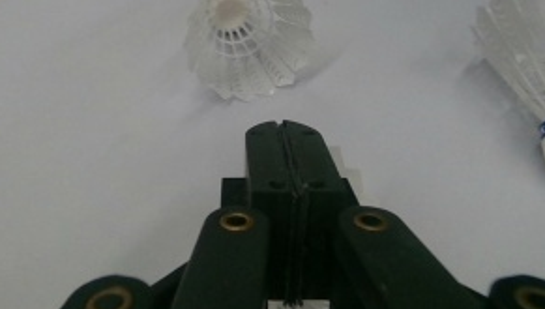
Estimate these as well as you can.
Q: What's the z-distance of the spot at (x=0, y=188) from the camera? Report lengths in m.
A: Approx. 0.188 metres
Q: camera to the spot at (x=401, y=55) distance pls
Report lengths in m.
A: Approx. 0.221 metres
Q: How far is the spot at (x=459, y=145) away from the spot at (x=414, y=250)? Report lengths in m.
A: Approx. 0.131 metres
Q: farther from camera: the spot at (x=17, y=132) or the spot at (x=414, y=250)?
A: The spot at (x=17, y=132)
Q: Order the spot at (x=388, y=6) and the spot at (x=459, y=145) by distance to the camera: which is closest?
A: The spot at (x=459, y=145)
